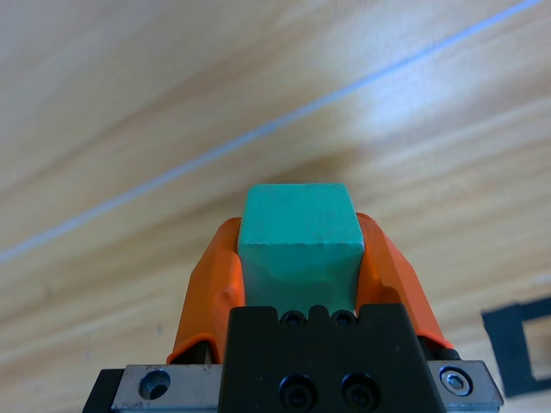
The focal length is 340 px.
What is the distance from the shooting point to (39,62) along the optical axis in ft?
0.441

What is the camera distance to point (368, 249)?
11.1cm

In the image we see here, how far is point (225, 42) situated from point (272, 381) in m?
0.116

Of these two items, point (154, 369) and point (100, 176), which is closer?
point (154, 369)

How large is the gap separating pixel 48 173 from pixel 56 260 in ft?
0.190

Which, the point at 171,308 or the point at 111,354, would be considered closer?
the point at 171,308

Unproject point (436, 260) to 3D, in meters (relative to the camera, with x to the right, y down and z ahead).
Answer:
(0.085, 0.027, 0.179)

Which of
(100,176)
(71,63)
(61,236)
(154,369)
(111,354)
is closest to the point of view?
(154,369)

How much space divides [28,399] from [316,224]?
1.020 ft

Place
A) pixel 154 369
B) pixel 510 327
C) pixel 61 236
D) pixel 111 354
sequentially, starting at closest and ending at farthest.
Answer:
pixel 154 369 → pixel 61 236 → pixel 510 327 → pixel 111 354

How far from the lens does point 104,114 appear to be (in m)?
0.145

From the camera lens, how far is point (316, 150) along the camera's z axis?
149mm

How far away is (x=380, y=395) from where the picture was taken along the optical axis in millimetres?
61

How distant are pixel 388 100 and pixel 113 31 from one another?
0.110m

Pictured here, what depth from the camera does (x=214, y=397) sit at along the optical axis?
7.1 centimetres

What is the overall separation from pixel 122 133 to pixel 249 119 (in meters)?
0.057

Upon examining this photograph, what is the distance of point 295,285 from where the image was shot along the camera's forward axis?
0.387 ft

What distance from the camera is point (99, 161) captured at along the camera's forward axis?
157 mm

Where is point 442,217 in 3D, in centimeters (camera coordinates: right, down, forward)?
(8.2, 0.4, 16.4)

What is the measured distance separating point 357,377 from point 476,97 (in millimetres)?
121

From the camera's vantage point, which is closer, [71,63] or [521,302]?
[71,63]

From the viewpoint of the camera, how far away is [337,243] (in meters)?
0.109

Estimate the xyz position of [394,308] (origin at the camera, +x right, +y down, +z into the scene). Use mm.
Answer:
(28, 24, 80)
